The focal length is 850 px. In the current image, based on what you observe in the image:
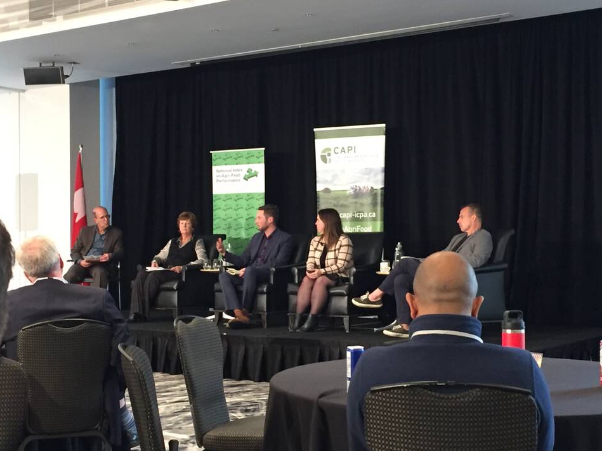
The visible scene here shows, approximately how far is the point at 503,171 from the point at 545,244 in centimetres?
76

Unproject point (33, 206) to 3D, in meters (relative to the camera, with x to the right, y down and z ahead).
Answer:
(-3.25, -0.24, 10.33)

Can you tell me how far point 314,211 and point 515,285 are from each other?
2310 mm

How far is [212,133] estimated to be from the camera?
9699 millimetres

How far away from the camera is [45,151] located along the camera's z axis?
1019cm

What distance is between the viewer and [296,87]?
9094mm

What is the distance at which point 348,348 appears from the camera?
2576mm

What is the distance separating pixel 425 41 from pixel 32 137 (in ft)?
16.2

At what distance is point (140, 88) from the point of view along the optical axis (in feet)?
33.5

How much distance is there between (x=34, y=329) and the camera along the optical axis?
329cm

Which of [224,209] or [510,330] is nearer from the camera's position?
[510,330]

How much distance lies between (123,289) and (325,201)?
3165mm

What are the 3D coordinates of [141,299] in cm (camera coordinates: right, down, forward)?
(-151, 70, 800)

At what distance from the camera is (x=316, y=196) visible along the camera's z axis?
8.71 metres

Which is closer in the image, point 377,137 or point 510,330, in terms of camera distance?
point 510,330

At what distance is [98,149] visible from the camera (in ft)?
33.7

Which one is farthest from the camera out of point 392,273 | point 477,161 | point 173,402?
point 477,161

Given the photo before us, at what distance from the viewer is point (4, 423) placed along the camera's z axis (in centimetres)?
274

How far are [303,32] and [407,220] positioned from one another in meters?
2.07

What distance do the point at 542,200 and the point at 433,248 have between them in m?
1.18

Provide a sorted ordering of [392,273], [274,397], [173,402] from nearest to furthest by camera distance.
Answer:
[274,397] → [173,402] → [392,273]

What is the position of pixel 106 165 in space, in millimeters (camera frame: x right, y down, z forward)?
(-2414, -751, 10531)

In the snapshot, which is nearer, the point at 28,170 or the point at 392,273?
the point at 392,273
